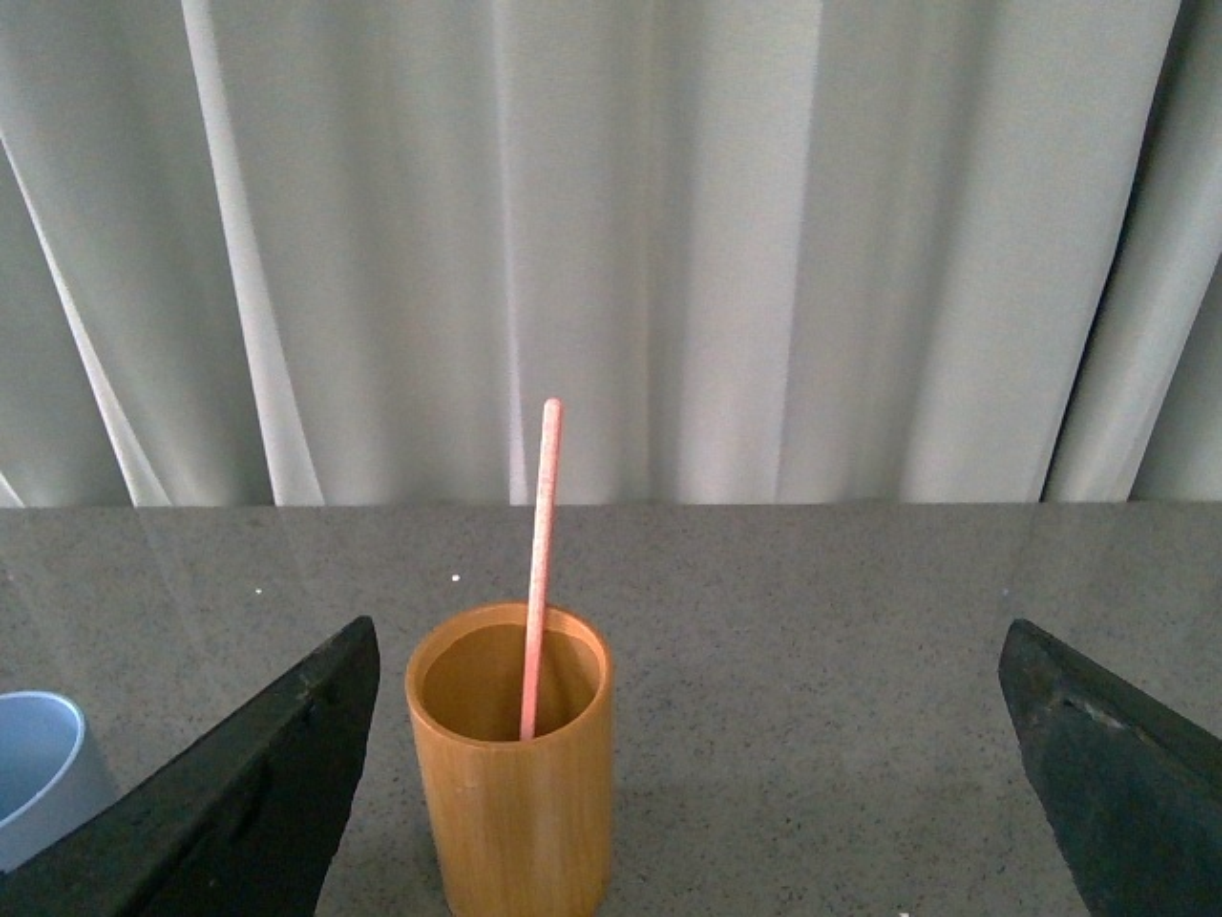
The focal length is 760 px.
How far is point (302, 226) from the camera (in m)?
0.52
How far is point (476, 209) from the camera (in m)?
0.55
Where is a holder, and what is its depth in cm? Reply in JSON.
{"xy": [512, 767], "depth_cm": 27.5}
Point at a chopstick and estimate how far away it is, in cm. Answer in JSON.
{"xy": [539, 562], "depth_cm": 32.5}
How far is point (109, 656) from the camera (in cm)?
49.8
